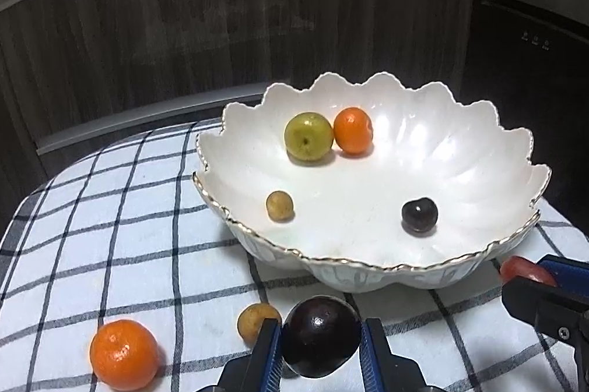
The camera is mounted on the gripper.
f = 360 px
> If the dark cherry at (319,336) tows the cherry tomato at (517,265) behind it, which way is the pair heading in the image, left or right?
Left
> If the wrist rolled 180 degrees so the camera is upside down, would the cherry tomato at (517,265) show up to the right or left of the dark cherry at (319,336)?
Left
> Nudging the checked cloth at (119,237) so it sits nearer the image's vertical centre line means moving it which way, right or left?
Right
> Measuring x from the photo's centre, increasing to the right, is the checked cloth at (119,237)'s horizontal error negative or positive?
Negative
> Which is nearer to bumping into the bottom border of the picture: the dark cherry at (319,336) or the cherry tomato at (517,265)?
The dark cherry
